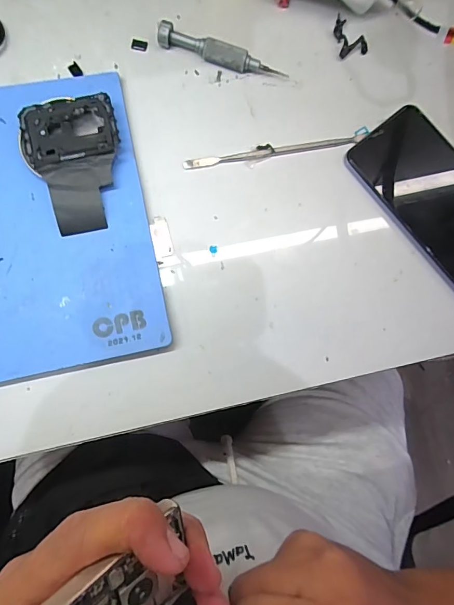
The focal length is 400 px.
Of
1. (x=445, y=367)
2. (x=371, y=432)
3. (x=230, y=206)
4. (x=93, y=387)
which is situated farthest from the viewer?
(x=445, y=367)

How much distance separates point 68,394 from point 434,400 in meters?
1.101

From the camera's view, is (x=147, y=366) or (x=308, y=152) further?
(x=308, y=152)

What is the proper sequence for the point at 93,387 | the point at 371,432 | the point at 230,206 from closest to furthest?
1. the point at 93,387
2. the point at 230,206
3. the point at 371,432

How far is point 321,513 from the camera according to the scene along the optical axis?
40.4 cm

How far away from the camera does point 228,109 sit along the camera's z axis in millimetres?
333

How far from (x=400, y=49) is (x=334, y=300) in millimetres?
237

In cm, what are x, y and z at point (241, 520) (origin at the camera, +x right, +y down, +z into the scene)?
(1.2, 17.4, 31.8)

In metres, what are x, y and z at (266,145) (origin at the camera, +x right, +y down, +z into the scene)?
(0.032, -0.128, 0.325)

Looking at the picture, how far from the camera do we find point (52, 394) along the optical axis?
0.287 m

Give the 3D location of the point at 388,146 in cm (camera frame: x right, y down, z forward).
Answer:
(13.3, -12.8, 32.9)

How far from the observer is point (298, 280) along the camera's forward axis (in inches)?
12.42

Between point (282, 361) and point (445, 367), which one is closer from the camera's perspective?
point (282, 361)

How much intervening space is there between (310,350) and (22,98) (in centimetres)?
29.8

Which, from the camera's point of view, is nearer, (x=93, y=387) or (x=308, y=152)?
(x=93, y=387)

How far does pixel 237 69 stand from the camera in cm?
33.1

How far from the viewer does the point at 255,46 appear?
1.133 feet

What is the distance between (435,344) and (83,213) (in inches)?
11.43

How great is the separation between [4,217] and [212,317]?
16.9cm

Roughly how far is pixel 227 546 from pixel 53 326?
0.673 feet

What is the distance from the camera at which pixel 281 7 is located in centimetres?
35.2

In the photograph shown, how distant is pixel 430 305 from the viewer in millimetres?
323

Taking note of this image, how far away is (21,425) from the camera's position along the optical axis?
28.2cm
